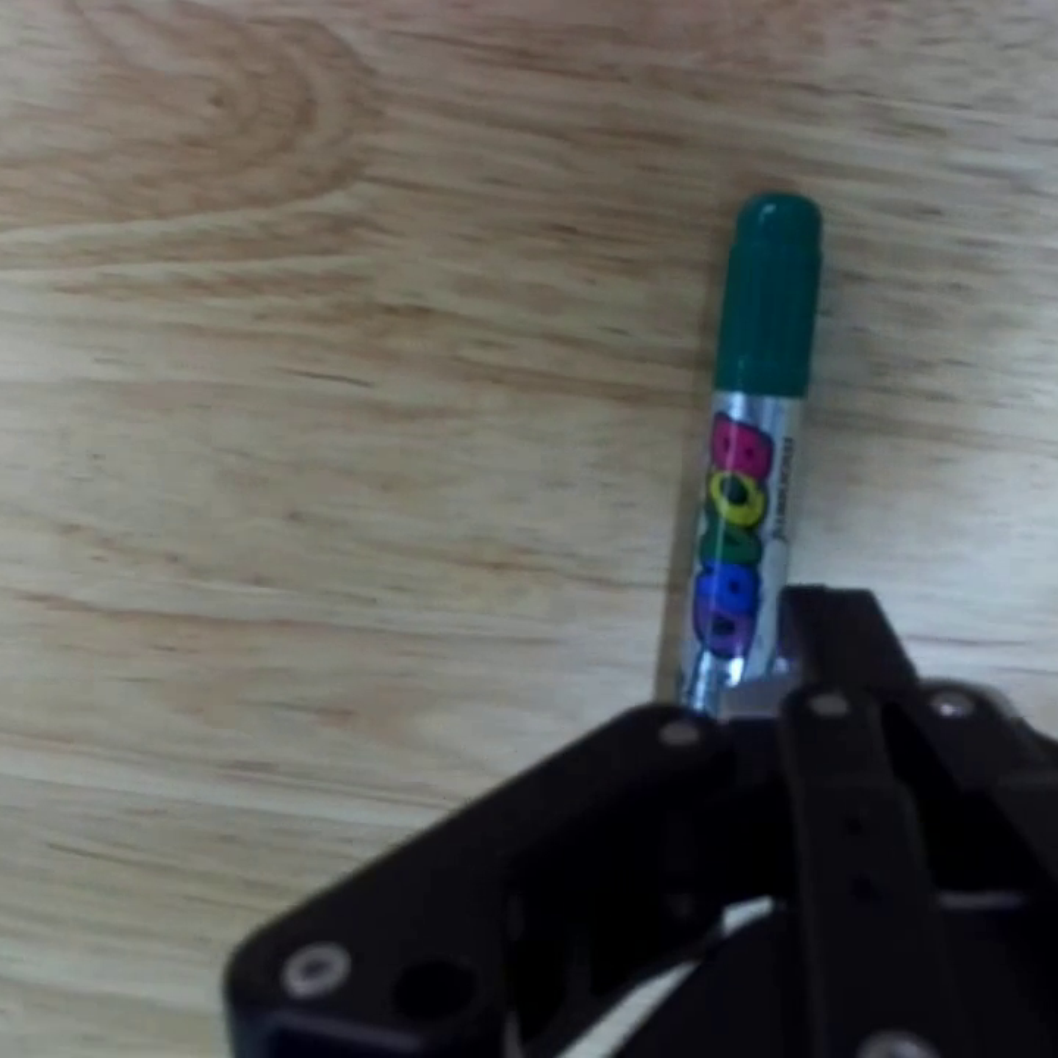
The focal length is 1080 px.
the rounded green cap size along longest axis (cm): 3.4
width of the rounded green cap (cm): 1.5
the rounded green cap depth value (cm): 18.0
